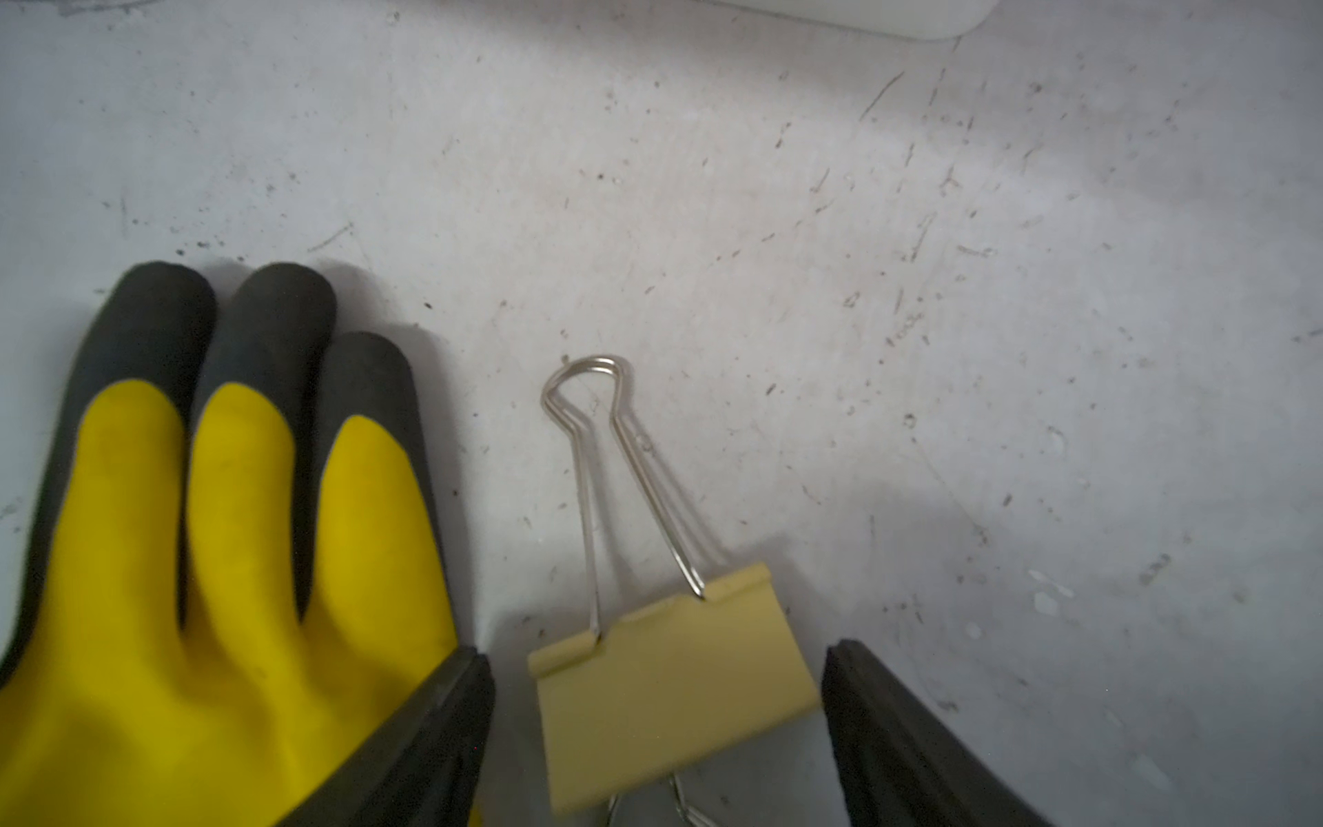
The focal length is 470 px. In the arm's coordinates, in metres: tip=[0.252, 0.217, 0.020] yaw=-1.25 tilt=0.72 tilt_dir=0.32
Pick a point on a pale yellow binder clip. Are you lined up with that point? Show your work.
Pale yellow binder clip: at (659, 690)
Going straight down, the gripper lands at: (655, 667)
Offset right in the picture ~ 0.000 m
Offset up in the picture ~ -0.002 m
Picture right, in the arm's axes = (cos(yaw), sin(yaw)) = (cos(-1.25), sin(-1.25)) = (0.315, -0.949)
Picture up, in the arm's axes = (-sin(yaw), cos(yaw)) = (0.949, 0.315)
Move = offset right * picture right + offset up * picture up = 0.000 * (0.315, -0.949) + (-0.002) * (0.949, 0.315) = (-0.002, -0.001) m
New position = tip + move = (0.252, 0.217) + (-0.002, -0.001) = (0.250, 0.216) m
Distance to move = sqrt((-0.002)**2 + (-0.001)**2) = 0.002 m
Lined up (within 0.02 m)? 0.002 < 0.02, so yes
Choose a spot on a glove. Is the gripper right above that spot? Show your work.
Glove: at (209, 664)
Going straight down, the gripper lands at: (655, 667)
Offset right in the picture ~ -0.079 m
Offset up in the picture ~ 0.003 m
Picture right, in the arm's axes = (cos(yaw), sin(yaw)) = (cos(-1.25), sin(-1.25)) = (0.315, -0.949)
Picture up, in the arm's axes = (-sin(yaw), cos(yaw)) = (0.949, 0.315)
Move = offset right * picture right + offset up * picture up = -0.079 * (0.315, -0.949) + 0.003 * (0.949, 0.315) = (-0.022, 0.076) m
New position = tip + move = (0.252, 0.217) + (-0.022, 0.076) = (0.230, 0.293) m
Distance to move = sqrt((-0.022)**2 + 0.076**2) = 0.079 m
Lined up (within 0.02 m)? 0.079 >= 0.02, so no
